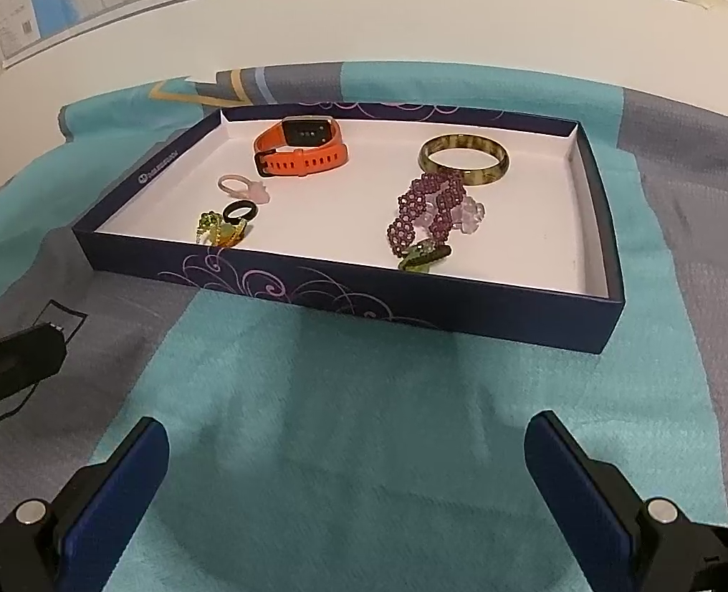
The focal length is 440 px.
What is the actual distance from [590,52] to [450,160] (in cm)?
17.6

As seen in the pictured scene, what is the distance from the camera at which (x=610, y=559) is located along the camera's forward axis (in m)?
0.063

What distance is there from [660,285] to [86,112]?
643mm

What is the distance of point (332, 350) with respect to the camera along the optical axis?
0.185 m

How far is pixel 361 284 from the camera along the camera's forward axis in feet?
0.597

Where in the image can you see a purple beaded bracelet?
(428, 213)

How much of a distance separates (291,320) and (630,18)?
36.1 centimetres

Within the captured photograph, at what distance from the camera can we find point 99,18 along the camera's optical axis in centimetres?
39.7

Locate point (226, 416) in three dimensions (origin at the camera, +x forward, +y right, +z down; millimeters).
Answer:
(165, -55, 48)

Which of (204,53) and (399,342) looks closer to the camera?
(399,342)

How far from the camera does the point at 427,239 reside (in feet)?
0.720

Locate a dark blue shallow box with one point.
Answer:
[342,297]

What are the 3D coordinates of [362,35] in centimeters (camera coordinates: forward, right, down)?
(35.5, 0.1, -24.0)

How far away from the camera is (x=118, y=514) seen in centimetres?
7.4

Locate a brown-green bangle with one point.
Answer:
(465, 159)

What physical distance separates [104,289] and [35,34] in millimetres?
543

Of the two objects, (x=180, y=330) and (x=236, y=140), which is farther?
(x=236, y=140)

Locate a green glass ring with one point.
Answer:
[221, 233]

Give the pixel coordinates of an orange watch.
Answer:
[302,148]

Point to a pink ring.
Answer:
(241, 188)

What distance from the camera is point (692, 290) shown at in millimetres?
187

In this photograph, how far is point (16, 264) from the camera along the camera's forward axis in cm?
26.2
